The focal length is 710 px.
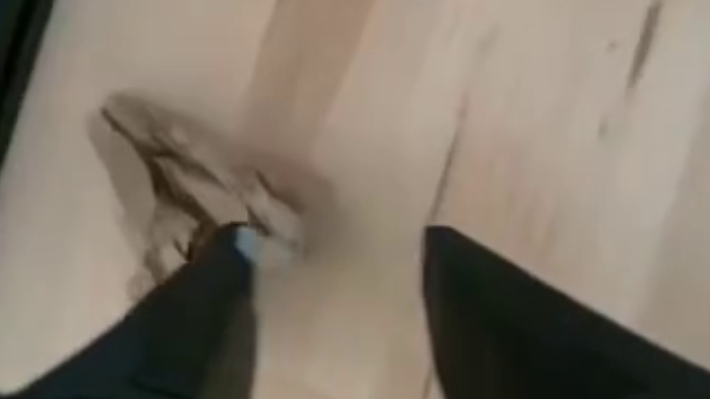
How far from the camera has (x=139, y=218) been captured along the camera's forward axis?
5.87 inches

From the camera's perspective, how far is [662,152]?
14.0 centimetres

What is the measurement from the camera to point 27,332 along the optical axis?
0.153m

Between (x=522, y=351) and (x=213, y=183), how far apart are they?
8.6 cm

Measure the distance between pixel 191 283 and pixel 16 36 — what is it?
0.098m

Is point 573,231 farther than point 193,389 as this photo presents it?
Yes

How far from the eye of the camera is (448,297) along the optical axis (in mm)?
95

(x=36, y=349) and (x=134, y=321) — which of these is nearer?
(x=134, y=321)

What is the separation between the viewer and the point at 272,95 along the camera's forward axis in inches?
5.81

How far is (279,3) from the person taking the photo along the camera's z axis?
0.148 meters

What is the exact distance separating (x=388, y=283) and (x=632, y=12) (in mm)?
71

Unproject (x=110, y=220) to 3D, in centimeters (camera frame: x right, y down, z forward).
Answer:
(-5.3, 0.5, 15.1)

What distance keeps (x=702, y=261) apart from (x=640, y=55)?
4.0 centimetres

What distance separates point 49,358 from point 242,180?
0.059 metres

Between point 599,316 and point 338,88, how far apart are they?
81 millimetres

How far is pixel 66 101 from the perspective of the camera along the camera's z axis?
152 mm

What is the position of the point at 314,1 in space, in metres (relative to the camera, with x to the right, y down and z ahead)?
(-0.009, -0.042, 0.147)

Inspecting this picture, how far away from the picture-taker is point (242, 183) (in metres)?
0.145

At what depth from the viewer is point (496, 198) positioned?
5.64 inches

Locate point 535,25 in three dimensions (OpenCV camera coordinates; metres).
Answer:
(0.036, -0.035, 0.142)

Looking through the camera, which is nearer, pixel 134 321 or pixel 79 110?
pixel 134 321
